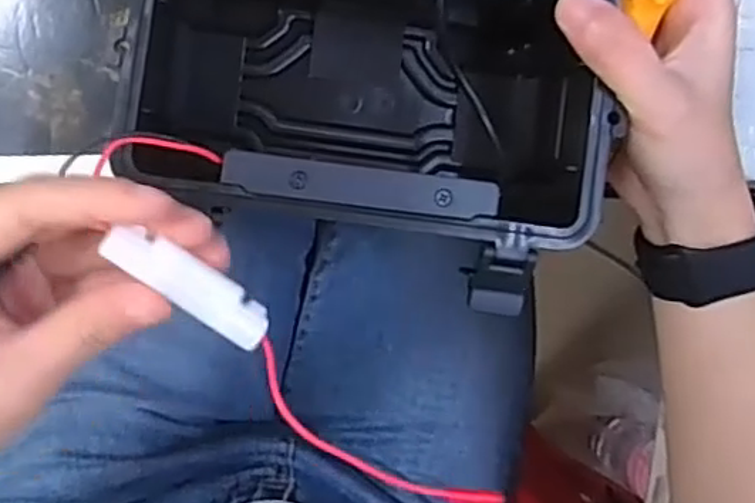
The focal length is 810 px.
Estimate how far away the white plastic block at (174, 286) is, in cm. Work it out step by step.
Endpoints: (109, 232), (266, 335)
Real span: about 5.8 cm
Apparent span = sqrt((266 - 109)^2 + (335 - 232)^2) = 188 px
Depth = focal length * real span / apparent span = 810 * 5.8 / 188 = 25.0 cm
